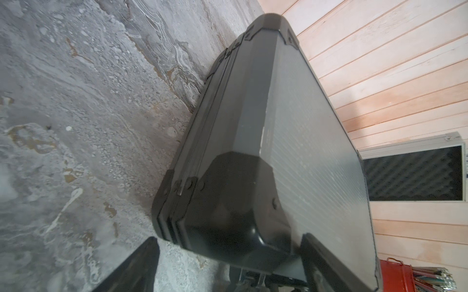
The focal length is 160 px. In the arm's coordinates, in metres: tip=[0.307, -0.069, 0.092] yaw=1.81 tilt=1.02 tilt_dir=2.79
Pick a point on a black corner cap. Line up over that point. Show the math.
Black corner cap: pixel (234, 227)
Where the gripper would land: (230, 242)
Error right in the image ≈ -0.018 m (measured in the arm's xy plane; from this camera angle, the point appears right of the landing spot)
Error up in the image ≈ 0.011 m
Image right, in the arm's axes = (cos(yaw), sin(yaw)) = (cos(1.81), sin(1.81)) = (-0.237, 0.972)
Image up, in the arm's axes = (-sin(yaw), cos(yaw)) = (-0.972, -0.237)
Move = error right × image right + error up × image up = -0.018 × (-0.237, 0.972) + 0.011 × (-0.972, -0.237) = (-0.006, -0.020) m
Goal = tip + move = (0.307, -0.069) + (-0.006, -0.020) = (0.301, -0.089) m
Distance to move = √((-0.006)² + (-0.020)²) = 0.021 m
Lined up before moving (within 0.02 m)? 0.021 ≥ 0.02, so no
